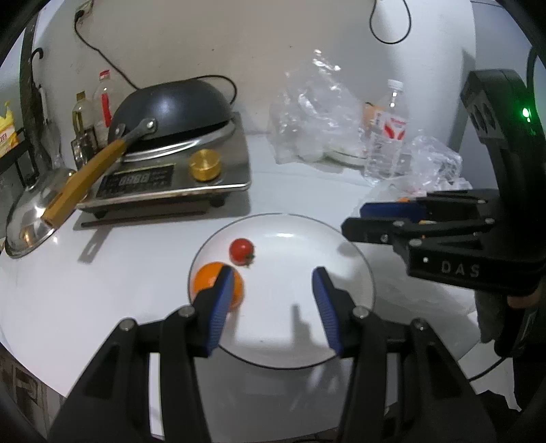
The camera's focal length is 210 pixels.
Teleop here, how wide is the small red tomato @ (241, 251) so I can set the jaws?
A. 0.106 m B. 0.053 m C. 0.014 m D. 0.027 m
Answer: D
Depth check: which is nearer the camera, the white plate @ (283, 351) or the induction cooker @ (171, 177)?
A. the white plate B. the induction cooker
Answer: A
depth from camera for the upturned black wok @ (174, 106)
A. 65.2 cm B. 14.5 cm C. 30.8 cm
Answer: C
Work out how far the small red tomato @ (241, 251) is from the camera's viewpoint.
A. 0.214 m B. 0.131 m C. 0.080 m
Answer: A
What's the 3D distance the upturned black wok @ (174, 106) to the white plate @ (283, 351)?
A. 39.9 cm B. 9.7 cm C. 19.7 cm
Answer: A
